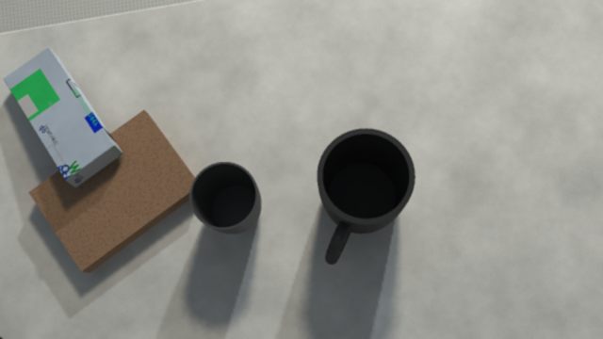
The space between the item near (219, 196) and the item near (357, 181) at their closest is 4.6 cm.
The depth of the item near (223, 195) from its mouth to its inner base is 6.7 cm.
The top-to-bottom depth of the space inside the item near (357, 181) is 8.7 cm.
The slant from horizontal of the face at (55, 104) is 12 degrees.
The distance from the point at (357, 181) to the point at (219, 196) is 11.9 cm.
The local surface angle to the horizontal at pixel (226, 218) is 0 degrees.
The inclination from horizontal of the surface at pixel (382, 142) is 89 degrees.
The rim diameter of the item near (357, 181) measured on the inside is 6.3 cm.
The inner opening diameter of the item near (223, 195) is 4.9 cm.
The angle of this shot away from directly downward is 12 degrees.
